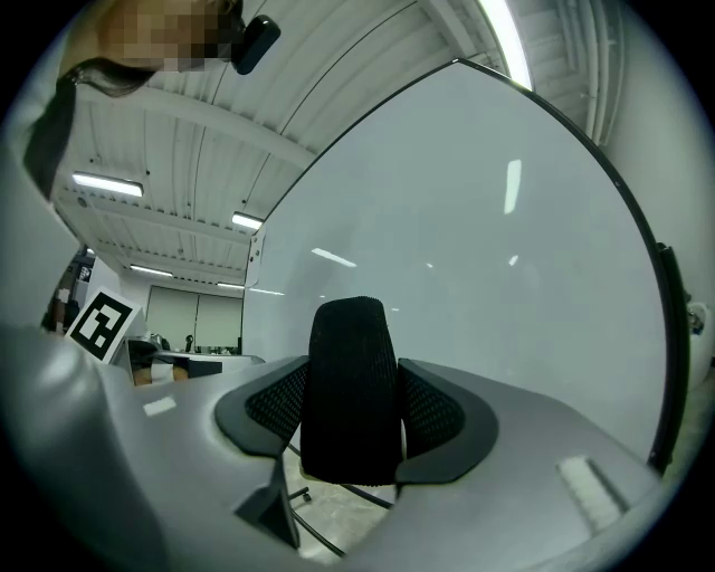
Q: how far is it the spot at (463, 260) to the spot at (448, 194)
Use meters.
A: They're about 0.092 m apart.
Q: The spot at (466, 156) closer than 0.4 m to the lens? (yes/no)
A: Yes.
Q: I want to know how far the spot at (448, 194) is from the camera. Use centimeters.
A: I'd estimate 19.0 cm.
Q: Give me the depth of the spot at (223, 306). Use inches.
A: Roughly 187.3 in from the viewpoint.
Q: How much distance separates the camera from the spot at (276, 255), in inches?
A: 20.8 in or so.
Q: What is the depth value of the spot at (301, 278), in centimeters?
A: That's 39.1 cm.
